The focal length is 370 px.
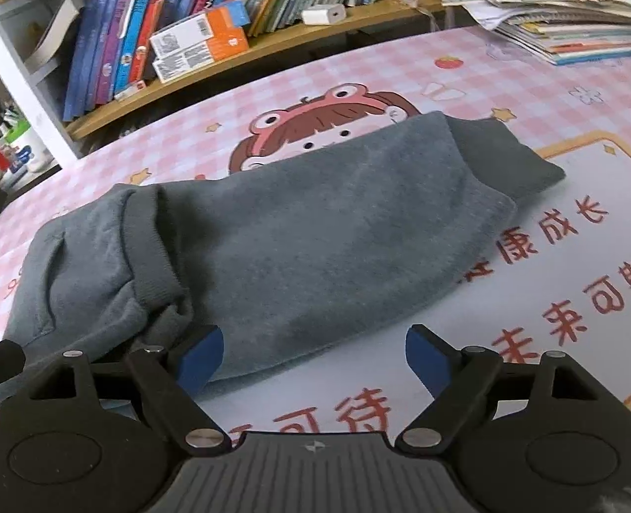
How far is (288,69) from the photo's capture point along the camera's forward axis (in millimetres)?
486

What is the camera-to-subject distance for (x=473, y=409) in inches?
2.56

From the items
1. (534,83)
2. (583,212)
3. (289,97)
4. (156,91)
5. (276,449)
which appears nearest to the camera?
(276,449)

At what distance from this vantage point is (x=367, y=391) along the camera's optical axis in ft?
0.611

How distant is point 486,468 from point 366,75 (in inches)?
17.65

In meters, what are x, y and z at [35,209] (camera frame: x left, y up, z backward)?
(0.435, 0.068, -0.450)

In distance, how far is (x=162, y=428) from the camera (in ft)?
0.199

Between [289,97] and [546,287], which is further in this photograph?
[289,97]

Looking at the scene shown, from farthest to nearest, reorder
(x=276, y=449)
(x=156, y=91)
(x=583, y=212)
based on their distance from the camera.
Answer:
1. (x=156, y=91)
2. (x=583, y=212)
3. (x=276, y=449)

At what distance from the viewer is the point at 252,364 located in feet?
0.651

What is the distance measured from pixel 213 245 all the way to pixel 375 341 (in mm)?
133

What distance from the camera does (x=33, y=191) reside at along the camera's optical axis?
0.505 meters

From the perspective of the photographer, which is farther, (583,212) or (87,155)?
(87,155)

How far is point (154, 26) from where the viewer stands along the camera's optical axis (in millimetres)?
457

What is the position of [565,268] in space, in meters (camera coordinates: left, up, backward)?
(-0.158, -0.009, -0.194)

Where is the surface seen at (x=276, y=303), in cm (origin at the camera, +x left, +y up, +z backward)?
(2.3, -2.8, -21.7)

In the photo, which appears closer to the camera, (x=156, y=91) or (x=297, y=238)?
(x=297, y=238)

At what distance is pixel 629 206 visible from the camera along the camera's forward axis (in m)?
0.203

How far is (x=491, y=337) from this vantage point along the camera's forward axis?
0.606ft

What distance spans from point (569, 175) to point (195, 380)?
0.291m

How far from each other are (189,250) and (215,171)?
12.7 cm

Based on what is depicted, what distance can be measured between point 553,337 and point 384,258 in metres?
0.111

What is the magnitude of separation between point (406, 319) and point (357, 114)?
0.777 feet
